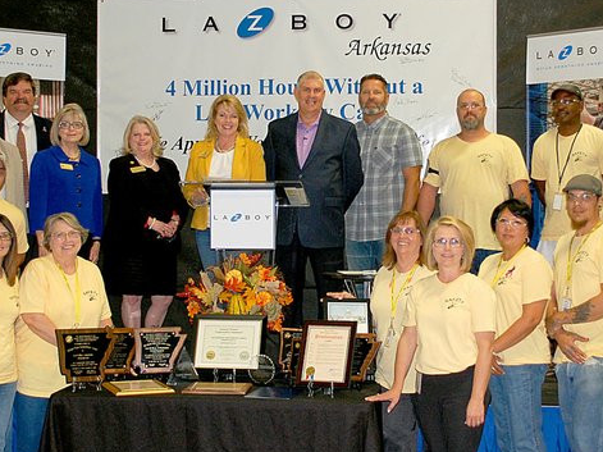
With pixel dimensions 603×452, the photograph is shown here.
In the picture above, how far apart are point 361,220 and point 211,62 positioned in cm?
184

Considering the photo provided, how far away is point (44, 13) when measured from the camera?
681cm

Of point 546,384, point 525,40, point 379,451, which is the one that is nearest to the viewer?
point 379,451

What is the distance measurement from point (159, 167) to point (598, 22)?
10.5 ft

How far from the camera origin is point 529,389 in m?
4.13

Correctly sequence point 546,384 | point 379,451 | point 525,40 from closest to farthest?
1. point 379,451
2. point 546,384
3. point 525,40

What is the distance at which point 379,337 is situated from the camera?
4.20 metres

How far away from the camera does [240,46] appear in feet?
22.0

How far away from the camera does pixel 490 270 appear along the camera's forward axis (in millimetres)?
4297

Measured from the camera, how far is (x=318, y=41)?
6.65 meters

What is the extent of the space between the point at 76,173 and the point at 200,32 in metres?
1.69

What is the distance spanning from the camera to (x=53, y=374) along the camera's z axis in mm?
4310

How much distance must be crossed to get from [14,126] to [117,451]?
3.32 m

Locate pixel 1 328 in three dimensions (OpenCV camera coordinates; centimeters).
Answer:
(-137, 47, 423)

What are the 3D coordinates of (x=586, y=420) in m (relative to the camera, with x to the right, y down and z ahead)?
(1.29, 0.88, 4.12)

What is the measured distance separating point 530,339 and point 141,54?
3853 mm

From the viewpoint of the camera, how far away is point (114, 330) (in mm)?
4172

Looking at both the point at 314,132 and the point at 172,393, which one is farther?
the point at 314,132

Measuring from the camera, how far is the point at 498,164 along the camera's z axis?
546 cm

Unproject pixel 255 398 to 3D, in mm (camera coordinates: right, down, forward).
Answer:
(-195, 735, 3908)

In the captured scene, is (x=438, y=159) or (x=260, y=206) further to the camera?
(x=438, y=159)

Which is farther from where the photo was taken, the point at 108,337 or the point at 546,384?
the point at 546,384

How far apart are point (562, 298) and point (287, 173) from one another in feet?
6.33
